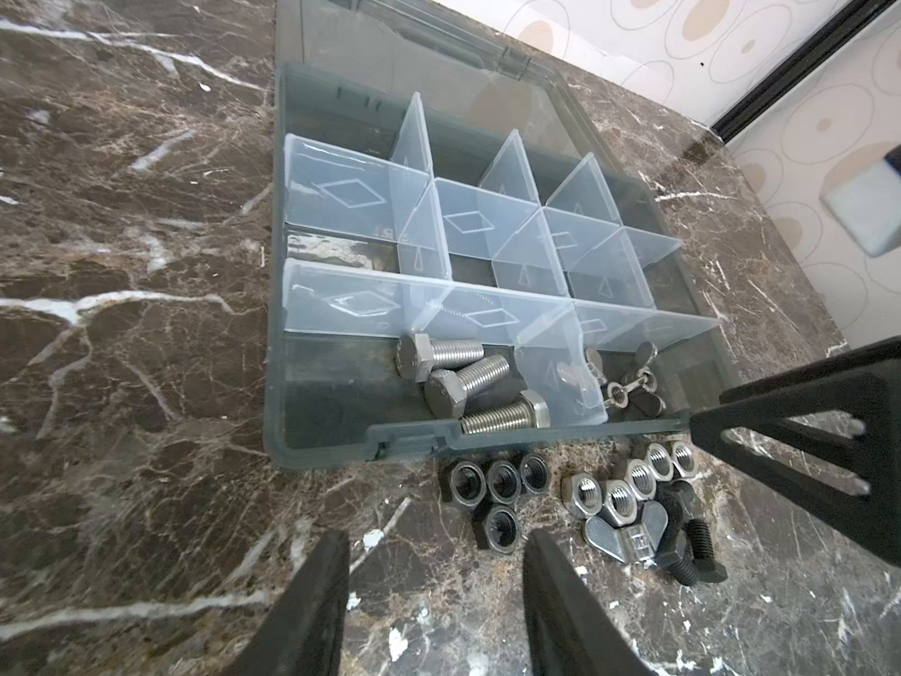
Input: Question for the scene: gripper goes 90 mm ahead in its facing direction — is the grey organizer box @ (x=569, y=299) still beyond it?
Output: yes
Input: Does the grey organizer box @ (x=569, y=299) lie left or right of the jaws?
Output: right
